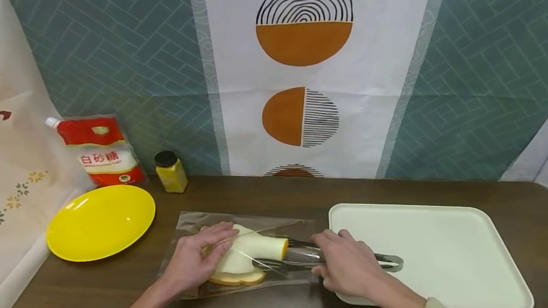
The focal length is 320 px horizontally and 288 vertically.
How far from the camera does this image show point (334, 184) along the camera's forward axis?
2.388 feet

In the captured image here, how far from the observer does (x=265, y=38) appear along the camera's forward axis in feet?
1.701

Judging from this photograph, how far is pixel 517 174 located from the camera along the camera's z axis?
67.1 centimetres

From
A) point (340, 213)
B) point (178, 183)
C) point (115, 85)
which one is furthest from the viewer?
point (178, 183)

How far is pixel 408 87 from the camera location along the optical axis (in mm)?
568

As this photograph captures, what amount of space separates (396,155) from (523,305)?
344 millimetres

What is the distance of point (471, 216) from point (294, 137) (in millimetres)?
378

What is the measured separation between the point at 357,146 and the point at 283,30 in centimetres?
28.9

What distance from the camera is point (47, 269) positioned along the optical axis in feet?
1.854

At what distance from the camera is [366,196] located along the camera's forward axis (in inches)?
27.37

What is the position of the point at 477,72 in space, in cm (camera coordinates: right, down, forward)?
(34.8, -15.4, 55.2)

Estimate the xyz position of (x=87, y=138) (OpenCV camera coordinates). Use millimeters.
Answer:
(-367, -34, 635)

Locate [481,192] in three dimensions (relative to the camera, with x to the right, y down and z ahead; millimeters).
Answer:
(461, 95, 700)

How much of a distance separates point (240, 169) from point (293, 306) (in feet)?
1.147

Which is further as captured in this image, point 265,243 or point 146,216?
point 146,216

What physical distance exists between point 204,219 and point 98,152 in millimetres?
264

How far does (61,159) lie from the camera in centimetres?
65.3

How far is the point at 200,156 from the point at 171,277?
328mm

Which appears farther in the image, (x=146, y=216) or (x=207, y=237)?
(x=146, y=216)

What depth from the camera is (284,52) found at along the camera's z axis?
21.14 inches

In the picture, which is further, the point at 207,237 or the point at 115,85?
the point at 115,85

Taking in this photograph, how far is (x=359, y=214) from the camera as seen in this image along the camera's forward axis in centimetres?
60.6

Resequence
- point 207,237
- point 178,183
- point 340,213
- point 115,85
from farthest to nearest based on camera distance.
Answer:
point 178,183 → point 340,213 → point 115,85 → point 207,237
